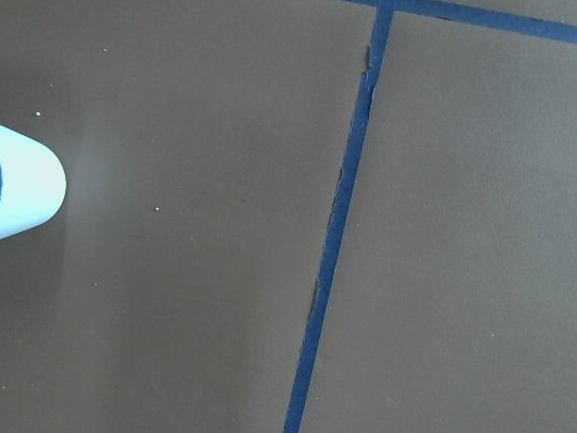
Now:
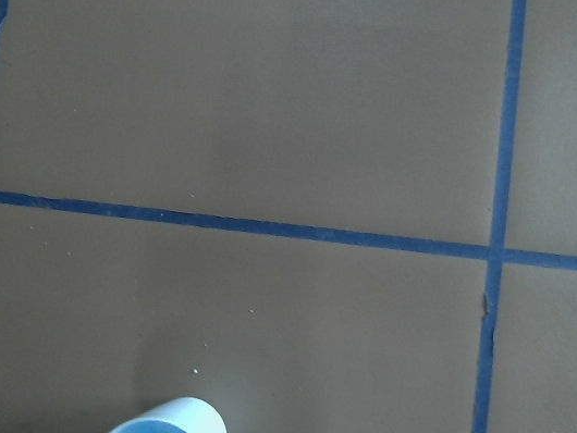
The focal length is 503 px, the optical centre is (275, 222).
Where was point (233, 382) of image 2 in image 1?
[79, 128]
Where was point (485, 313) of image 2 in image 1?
[366, 68]
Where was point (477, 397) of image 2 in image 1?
[346, 162]
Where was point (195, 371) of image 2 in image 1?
[38, 114]
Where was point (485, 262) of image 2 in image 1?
[374, 9]
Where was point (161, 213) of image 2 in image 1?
out of view
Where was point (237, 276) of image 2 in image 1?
[92, 8]
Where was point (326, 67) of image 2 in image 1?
out of view
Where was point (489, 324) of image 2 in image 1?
[369, 81]
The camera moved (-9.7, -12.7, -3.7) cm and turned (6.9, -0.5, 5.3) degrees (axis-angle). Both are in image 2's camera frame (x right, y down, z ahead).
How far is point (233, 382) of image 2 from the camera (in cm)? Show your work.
Same point in image 1: (79, 128)
Lens distortion: small
Corrected for the turn = (79, 128) rotated by (-6.9, 0.5, -5.3) degrees = (82, 208)
Disparity in y = 208 - 382 = -174 px
Pixels from centre = 208 - 222 = -14 px
Depth = (focal length · move down - pixels from centre · move ahead) / disparity = (503 · (-12.7) - (-14) · (-3.7)) / (-174) = (-6388.1 - 51.8) / (-174) = -6439.9 / (-174) = 37.0 cm
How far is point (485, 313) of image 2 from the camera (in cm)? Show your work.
Same point in image 1: (366, 68)
Lens distortion: small
Corrected for the turn = (366, 68) rotated by (-6.9, 0.5, -5.3) degrees = (356, 124)
Disparity in y = 124 - 313 = -189 px
Pixels from centre = 124 - 222 = -98 px
Depth = (focal length · move down - pixels from centre · move ahead) / disparity = (503 · (-12.7) - (-98) · (-3.7)) / (-189) = (-6388.1 - 362.6) / (-189) = -6750.7 / (-189) = 35.7 cm
